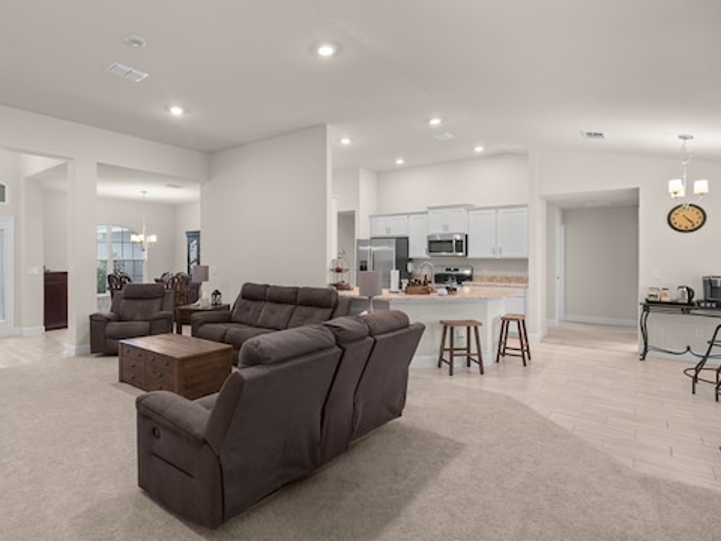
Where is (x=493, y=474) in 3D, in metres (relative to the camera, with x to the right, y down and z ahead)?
(0.82, 1.28, 2.98)

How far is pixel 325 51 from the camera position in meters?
3.64

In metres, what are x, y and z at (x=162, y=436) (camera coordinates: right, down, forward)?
(-1.05, 0.88, 2.32)

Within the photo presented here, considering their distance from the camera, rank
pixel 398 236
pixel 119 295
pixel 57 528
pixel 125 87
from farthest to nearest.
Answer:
1. pixel 398 236
2. pixel 119 295
3. pixel 125 87
4. pixel 57 528

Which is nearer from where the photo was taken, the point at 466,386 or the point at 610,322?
the point at 466,386

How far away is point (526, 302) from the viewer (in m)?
7.68

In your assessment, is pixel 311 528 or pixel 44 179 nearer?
pixel 311 528

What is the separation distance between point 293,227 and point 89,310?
3010mm

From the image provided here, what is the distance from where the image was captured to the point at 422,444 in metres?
3.37

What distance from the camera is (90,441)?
3148 millimetres

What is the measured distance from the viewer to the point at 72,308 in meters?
5.70

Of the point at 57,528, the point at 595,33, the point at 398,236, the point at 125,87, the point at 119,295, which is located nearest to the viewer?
the point at 57,528

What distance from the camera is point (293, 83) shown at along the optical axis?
434 centimetres

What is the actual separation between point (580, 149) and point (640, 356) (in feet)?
9.82

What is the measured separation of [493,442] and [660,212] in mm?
4843

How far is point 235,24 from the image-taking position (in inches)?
125

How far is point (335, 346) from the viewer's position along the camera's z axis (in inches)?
102

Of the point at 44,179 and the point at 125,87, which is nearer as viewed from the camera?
the point at 125,87

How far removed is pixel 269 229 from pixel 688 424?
200 inches

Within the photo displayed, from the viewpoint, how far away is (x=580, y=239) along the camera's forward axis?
9.54 m

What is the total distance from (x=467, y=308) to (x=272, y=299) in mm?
2510

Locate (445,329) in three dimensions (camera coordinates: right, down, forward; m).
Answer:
(1.01, 0.72, 5.68)

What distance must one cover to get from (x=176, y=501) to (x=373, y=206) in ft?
24.8
